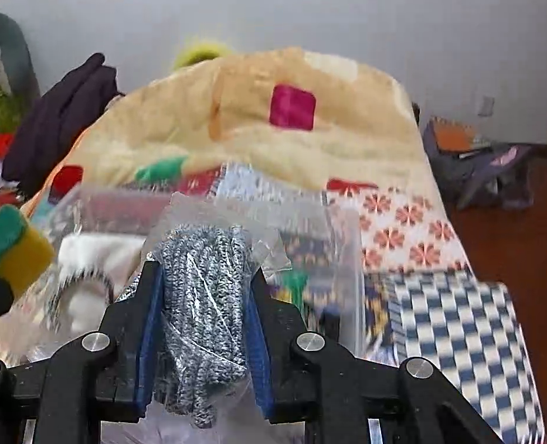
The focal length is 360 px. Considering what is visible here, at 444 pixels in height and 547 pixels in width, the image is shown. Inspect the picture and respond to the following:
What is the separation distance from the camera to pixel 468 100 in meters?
1.437

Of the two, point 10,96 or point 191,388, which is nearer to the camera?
point 191,388

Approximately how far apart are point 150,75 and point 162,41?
0.569ft

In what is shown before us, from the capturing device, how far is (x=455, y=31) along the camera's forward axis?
1247 millimetres

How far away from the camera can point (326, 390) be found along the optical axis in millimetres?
68

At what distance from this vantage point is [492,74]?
1.341 meters

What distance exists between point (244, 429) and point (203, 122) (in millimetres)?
569

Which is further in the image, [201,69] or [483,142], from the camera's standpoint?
[483,142]

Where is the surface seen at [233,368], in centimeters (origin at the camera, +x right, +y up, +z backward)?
(-1.0, -4.2, -9.8)

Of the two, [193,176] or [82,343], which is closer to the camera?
[82,343]

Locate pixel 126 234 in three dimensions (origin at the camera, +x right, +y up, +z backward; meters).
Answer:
(-0.137, -0.013, -0.321)

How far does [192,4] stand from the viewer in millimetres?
1258

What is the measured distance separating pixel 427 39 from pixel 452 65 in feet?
0.557

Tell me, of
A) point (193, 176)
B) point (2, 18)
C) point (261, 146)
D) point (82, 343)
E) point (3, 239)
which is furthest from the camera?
point (2, 18)

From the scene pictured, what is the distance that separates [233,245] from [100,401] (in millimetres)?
67

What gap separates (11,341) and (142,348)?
261 millimetres

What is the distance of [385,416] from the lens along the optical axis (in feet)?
0.239

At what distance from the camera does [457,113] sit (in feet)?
4.860

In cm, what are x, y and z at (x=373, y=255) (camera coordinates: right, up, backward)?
(12.2, -4.1, -42.9)

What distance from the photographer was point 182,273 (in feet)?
0.368

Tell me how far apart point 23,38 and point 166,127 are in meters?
1.318

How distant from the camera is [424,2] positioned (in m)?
1.190

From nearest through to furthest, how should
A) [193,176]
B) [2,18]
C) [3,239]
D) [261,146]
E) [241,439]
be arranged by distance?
[3,239] → [241,439] → [193,176] → [261,146] → [2,18]
